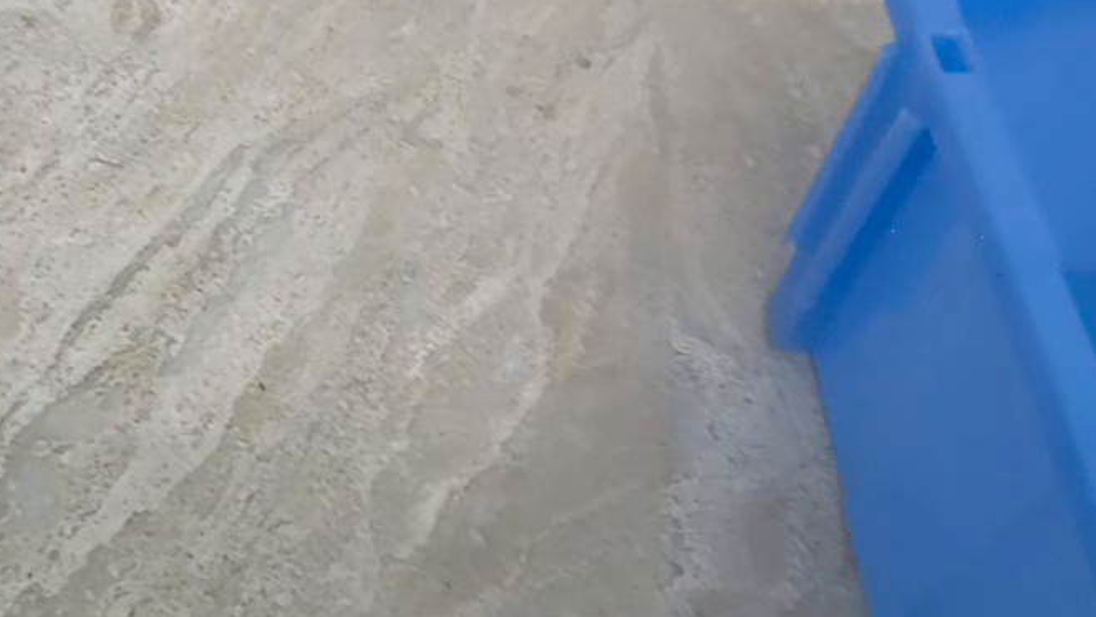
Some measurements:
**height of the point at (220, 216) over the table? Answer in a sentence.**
It's 0.0 inches up.

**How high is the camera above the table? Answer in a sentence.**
It's 11.1 inches up.

